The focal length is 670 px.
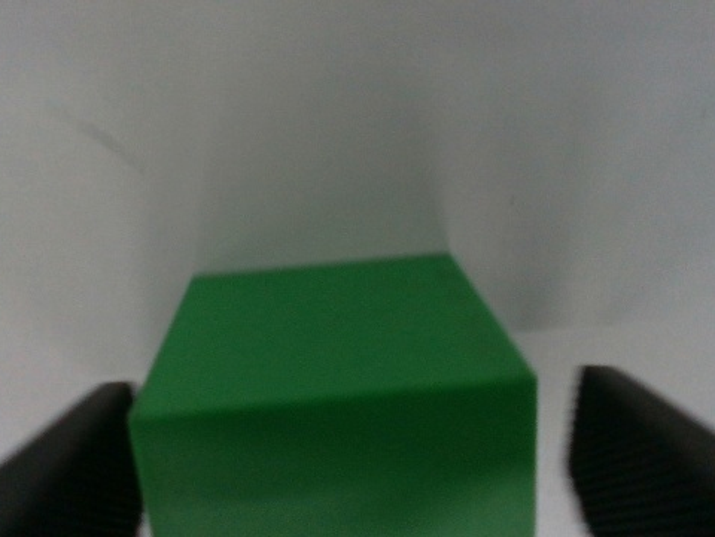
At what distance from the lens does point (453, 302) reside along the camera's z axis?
116 millimetres

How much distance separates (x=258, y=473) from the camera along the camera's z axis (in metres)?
0.093

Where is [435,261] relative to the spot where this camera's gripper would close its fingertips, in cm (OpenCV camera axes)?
(1.3, -3.4, 0.9)

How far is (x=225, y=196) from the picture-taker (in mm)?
124

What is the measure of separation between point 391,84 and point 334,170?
0.060ft

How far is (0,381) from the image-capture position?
130mm

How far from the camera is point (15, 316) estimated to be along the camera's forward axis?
0.416 ft

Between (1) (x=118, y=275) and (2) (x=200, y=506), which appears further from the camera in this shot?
(1) (x=118, y=275)

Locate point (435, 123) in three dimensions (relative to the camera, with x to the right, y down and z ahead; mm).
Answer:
(14, -26, 123)

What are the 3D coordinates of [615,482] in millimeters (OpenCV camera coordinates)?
(41, 34, 110)

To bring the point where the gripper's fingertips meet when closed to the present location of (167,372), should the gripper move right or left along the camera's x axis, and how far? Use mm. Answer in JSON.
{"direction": "left", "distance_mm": 30}

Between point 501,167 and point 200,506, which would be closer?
point 200,506

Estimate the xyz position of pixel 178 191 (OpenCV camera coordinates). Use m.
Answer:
(-0.033, -0.014, 0.123)

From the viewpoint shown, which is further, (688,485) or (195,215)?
(195,215)

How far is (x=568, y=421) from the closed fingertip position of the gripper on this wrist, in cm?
4.7

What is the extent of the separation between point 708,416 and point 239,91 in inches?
4.53

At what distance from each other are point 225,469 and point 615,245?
8.5 cm

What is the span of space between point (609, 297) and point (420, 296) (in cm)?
4.3

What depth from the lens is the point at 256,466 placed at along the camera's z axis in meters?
0.092

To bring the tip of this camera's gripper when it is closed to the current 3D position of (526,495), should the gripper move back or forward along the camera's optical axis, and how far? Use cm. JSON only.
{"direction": "back", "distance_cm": 1.7}

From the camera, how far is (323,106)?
0.396ft

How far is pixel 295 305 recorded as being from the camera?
0.378 feet

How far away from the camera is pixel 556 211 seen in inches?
5.10

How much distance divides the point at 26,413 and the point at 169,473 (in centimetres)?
5.8

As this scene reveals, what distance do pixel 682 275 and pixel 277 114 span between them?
84 millimetres
